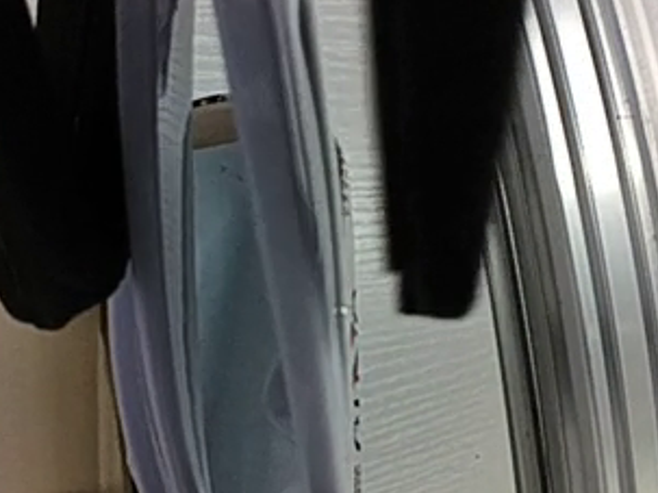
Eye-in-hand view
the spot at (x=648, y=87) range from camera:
30.5 cm
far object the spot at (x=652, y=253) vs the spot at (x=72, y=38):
the spot at (x=652, y=253)
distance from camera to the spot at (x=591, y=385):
26.5 cm
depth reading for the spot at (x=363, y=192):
23.4 cm
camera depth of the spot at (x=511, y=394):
25.6 cm
